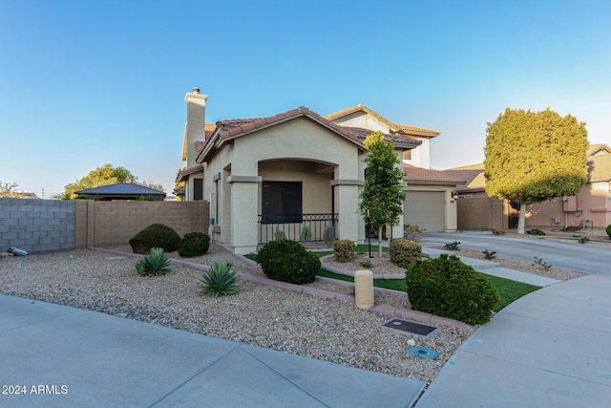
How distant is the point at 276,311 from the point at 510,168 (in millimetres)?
19123

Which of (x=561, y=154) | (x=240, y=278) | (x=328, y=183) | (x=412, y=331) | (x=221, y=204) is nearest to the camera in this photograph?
(x=412, y=331)

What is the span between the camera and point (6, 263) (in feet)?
30.5

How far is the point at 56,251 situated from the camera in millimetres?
11648

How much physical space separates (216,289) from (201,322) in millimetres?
1426

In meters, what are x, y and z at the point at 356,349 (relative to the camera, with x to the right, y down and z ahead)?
(0.66, 1.86, 4.16)

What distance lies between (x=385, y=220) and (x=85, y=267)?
328 inches

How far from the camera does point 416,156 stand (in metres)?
26.0

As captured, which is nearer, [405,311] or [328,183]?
[405,311]

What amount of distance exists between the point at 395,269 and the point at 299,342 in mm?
4501

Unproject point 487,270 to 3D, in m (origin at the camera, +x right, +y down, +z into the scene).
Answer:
(5.02, 1.84, 8.95)

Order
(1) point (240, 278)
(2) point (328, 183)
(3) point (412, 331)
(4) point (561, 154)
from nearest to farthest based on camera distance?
(3) point (412, 331)
(1) point (240, 278)
(2) point (328, 183)
(4) point (561, 154)

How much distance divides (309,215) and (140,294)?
7.83m

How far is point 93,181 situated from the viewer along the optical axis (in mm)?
42062

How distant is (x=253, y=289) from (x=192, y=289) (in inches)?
50.0

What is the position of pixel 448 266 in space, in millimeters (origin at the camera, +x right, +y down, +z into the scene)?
(2394, 1041, 5438)

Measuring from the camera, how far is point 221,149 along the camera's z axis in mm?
12320

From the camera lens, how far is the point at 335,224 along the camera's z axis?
13.0 meters

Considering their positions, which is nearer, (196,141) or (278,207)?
(278,207)

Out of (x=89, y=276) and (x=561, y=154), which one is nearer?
(x=89, y=276)

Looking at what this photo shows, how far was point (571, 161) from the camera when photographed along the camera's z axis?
18.0 m

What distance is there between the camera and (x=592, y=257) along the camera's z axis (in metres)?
11.9

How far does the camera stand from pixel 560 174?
17.9m
